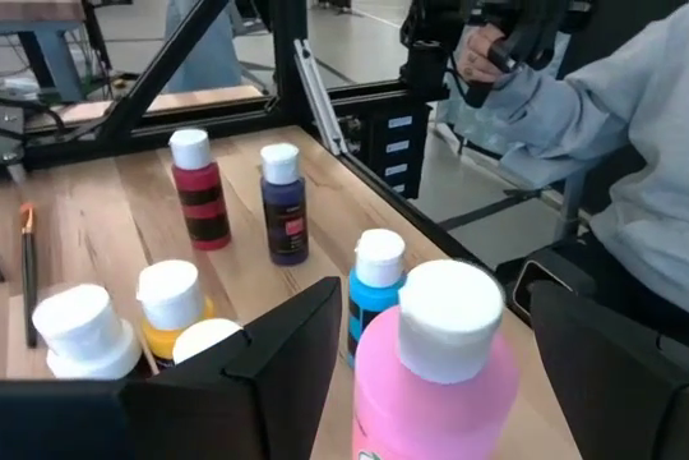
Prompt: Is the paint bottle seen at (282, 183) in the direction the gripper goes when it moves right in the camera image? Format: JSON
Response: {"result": "no"}

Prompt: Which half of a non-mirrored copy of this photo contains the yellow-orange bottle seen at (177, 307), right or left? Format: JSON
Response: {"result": "left"}

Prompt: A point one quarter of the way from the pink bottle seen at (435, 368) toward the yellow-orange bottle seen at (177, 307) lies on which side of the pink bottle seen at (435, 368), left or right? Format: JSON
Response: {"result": "left"}

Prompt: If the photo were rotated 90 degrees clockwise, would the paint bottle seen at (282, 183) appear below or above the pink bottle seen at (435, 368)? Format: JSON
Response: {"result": "above"}

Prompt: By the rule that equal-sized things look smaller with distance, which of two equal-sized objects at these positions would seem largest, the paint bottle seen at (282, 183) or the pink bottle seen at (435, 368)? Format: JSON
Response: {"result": "the pink bottle"}

